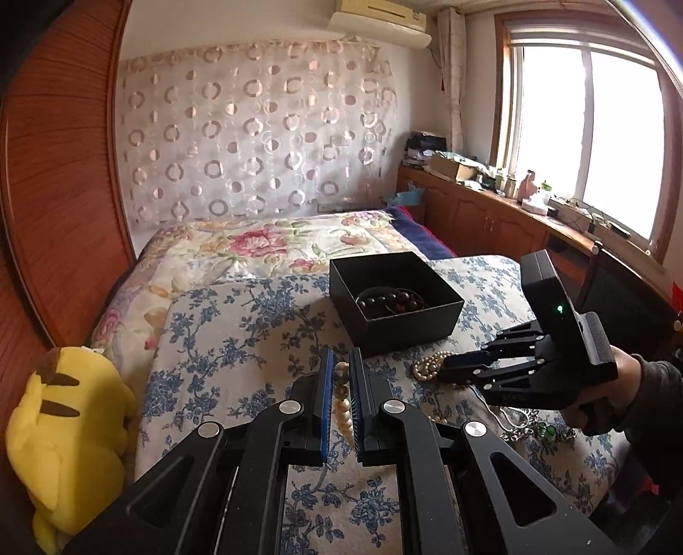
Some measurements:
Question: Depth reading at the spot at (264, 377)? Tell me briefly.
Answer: 251 mm from the camera.

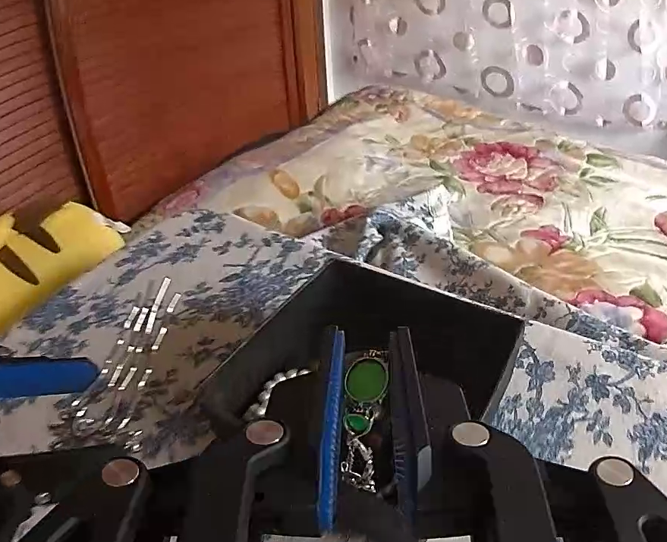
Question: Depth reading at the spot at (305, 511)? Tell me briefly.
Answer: 70 mm from the camera.

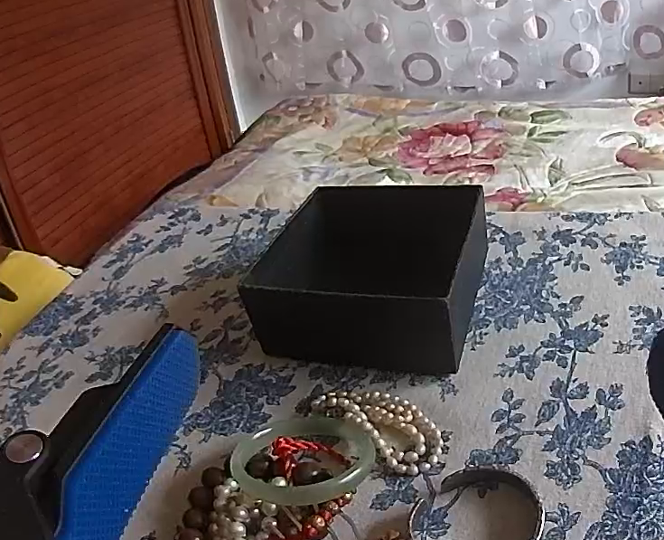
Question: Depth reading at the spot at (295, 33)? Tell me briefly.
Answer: 2245 mm from the camera.

